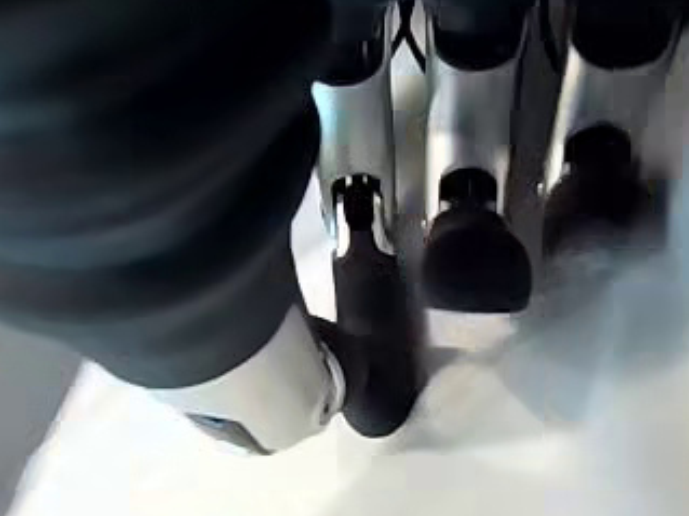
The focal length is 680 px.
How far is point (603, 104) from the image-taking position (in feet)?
0.377

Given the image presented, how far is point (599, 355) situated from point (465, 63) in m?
0.055

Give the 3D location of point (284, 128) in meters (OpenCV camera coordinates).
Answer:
(-0.006, -0.013, 0.074)

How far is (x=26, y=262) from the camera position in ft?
0.235

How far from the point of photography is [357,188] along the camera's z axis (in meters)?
0.144

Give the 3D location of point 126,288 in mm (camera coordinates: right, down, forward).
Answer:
(-23, 3, 73)

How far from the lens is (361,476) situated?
0.154 m

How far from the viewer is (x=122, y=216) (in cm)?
6.5

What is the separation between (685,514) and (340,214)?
85mm

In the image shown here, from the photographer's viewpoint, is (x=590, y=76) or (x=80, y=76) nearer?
(x=80, y=76)

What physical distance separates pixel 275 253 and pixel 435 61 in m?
0.061

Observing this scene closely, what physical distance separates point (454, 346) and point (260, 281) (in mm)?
69

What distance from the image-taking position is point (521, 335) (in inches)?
5.16

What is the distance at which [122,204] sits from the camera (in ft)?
0.211

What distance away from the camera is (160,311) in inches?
2.96

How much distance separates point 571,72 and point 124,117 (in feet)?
0.262

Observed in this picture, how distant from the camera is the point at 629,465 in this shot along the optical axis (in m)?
0.108

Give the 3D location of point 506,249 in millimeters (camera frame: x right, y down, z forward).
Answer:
(29, -1, 120)

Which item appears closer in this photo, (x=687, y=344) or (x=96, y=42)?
(x=96, y=42)

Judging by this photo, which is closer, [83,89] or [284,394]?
[83,89]

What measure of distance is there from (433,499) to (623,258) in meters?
0.063
